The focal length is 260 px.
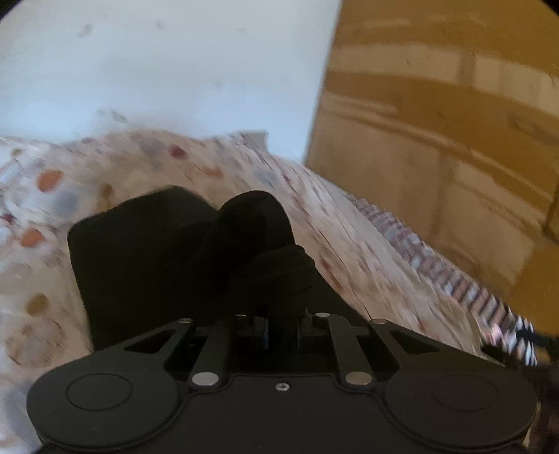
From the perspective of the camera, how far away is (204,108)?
3.908 ft

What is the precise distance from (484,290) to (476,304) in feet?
0.229

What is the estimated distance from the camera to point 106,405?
0.041m

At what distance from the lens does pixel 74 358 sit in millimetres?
182

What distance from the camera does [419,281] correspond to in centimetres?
47.2

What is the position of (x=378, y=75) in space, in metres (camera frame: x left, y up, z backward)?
(-0.445, 0.767, -0.975)

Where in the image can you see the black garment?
(167, 258)

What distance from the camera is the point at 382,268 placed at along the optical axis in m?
0.460

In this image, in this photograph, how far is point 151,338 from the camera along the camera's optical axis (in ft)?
0.262

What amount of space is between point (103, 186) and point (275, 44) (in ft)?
4.095

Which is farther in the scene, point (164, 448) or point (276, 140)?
point (276, 140)

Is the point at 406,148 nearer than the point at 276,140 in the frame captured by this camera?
Yes

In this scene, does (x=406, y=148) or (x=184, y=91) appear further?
(x=184, y=91)

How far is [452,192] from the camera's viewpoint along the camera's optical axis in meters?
0.750

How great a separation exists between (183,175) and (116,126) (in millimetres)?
932

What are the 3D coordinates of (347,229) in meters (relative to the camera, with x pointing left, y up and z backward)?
(-0.139, 0.024, -0.545)

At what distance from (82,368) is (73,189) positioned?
0.469m

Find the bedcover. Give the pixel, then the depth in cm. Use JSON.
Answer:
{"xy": [227, 167], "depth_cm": 59.8}

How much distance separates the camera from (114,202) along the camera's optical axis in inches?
16.00
